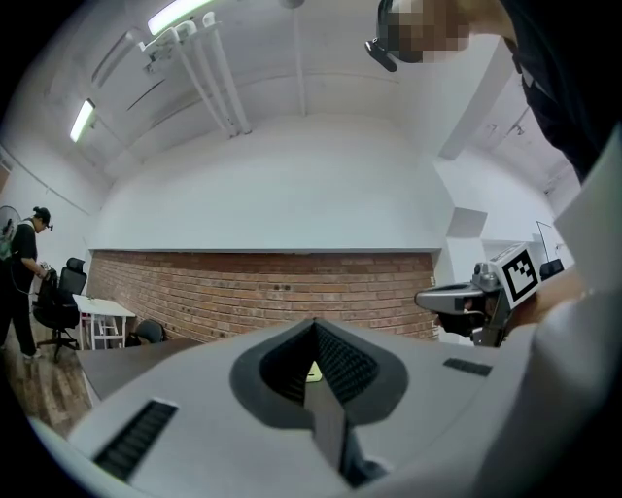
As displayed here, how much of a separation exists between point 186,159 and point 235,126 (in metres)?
0.706

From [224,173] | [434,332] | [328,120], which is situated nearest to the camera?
[434,332]

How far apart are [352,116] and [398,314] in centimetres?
197.3

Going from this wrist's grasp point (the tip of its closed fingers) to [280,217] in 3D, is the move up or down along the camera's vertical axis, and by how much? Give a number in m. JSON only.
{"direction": "up", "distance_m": 0.259}

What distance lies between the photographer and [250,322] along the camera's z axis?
0.857m

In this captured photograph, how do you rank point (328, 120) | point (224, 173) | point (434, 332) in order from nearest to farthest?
point (434, 332)
point (224, 173)
point (328, 120)

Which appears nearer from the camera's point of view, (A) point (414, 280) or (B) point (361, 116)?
(A) point (414, 280)

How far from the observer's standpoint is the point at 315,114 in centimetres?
130.7

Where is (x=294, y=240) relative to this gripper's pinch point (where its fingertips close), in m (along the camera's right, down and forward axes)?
(-0.106, -0.104, 0.758)

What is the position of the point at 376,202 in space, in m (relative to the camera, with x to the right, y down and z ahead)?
(0.440, -0.314, 0.920)

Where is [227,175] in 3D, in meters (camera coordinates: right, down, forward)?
(-0.709, -0.627, 1.073)

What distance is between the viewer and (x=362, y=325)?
82.5 centimetres

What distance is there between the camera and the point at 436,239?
0.823 m

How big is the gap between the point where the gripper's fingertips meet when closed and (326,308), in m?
0.826

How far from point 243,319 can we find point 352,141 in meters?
1.672

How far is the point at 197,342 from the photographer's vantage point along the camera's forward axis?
782 mm

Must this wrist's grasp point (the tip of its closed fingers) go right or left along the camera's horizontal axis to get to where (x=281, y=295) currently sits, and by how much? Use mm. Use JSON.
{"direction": "left", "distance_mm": 200}

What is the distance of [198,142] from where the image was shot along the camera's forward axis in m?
1.324

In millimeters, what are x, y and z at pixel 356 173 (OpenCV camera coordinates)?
(335, -566, 1001)

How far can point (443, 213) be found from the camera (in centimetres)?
76.6

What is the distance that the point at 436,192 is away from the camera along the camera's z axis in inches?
31.59

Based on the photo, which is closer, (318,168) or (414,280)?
(414,280)

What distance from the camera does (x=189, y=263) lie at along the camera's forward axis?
0.997 m

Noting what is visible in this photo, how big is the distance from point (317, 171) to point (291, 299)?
921 millimetres

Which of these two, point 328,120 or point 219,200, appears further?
point 328,120

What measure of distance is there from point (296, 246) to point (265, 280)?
12.62 inches

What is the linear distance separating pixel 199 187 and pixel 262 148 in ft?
2.195
